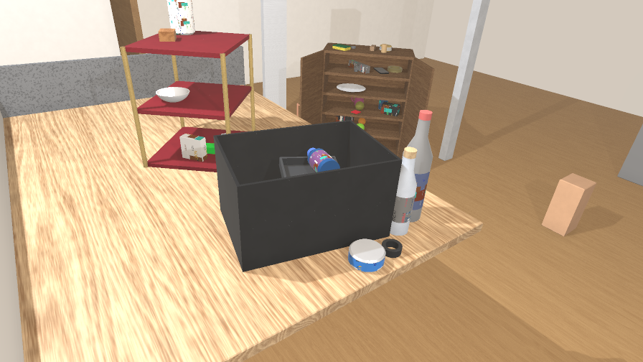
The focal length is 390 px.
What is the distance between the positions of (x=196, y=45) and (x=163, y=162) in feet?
1.266

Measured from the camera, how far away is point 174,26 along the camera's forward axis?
1.247m

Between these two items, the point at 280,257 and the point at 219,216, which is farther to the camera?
the point at 219,216

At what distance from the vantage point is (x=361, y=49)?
272.4 centimetres

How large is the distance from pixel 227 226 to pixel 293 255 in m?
0.205

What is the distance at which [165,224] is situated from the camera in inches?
39.50

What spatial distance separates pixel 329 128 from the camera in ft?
3.543

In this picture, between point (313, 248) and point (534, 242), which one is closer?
point (313, 248)

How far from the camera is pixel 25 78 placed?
153.3 centimetres

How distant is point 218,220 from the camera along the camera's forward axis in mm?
1028

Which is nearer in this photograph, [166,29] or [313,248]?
[313,248]

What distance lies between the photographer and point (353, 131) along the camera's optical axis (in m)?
1.084

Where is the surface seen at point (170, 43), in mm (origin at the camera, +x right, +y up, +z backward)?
(-442, 402, -1147)

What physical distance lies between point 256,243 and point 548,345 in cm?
136.5

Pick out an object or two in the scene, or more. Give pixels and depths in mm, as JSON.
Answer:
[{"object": "bottle", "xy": [405, 194], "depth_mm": 948}, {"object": "box", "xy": [193, 147], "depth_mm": 1265}, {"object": "can", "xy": [366, 255], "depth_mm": 884}, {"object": "bowl", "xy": [173, 93], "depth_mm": 1280}]

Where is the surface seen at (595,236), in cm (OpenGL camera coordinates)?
(155.3, -31.5, -221.4)

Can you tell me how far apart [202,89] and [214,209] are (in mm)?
508

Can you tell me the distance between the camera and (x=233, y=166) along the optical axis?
1.019m
